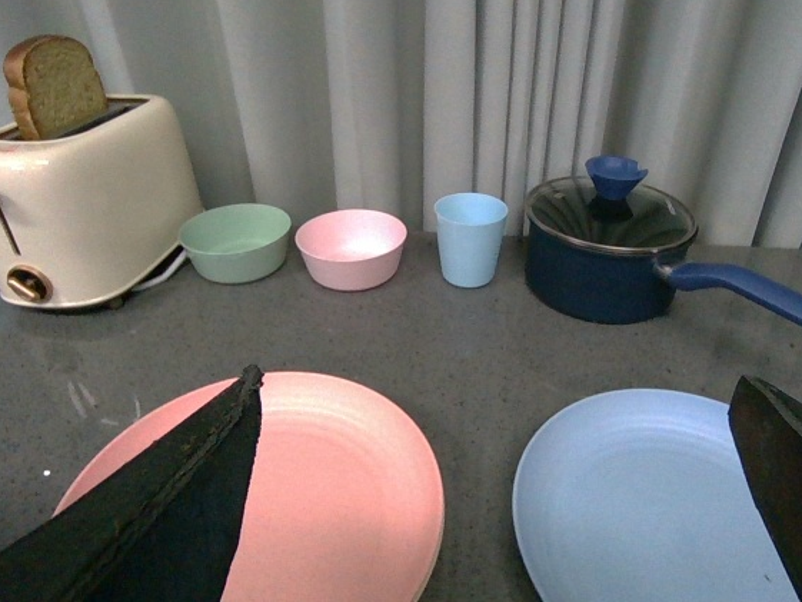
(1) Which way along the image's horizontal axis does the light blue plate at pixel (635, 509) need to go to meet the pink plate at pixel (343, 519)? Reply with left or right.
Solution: left
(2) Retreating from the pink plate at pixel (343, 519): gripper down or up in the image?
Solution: up
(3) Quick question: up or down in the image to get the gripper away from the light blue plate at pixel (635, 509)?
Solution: up
